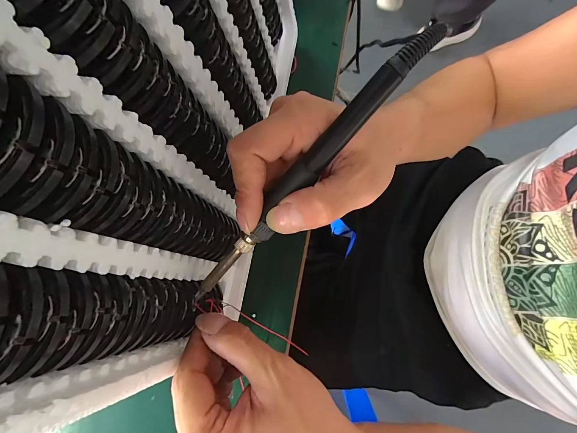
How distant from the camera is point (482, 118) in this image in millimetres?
299

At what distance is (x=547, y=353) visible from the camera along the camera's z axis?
25.0 centimetres

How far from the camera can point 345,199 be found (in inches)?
6.19

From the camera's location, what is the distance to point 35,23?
9.4cm

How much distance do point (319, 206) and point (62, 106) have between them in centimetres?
11.0

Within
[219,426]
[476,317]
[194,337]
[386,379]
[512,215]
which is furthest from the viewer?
[386,379]

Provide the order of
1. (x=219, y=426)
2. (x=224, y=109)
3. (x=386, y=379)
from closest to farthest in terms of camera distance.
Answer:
(x=219, y=426) < (x=224, y=109) < (x=386, y=379)

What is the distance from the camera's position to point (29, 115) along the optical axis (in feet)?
0.30

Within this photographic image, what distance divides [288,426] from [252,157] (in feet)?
0.46

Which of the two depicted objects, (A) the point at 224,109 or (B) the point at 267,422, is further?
(A) the point at 224,109

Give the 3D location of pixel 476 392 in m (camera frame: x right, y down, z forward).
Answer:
(0.245, 0.230, 0.389)

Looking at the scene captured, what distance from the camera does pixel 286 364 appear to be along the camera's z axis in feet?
0.57

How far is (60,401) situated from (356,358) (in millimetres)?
393

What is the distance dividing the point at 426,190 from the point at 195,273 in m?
0.35

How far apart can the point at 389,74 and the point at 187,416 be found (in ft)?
0.66

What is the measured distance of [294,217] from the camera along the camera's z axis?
0.16 metres

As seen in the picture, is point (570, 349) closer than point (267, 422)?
No

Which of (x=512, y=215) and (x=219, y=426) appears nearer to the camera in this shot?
(x=219, y=426)

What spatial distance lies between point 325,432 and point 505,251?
0.779ft

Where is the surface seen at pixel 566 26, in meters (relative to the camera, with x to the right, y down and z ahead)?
(0.225, -0.154, 0.241)

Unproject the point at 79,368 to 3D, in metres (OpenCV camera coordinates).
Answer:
(-0.089, 0.065, 0.127)

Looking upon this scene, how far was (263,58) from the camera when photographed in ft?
0.88

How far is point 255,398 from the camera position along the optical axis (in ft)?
0.54
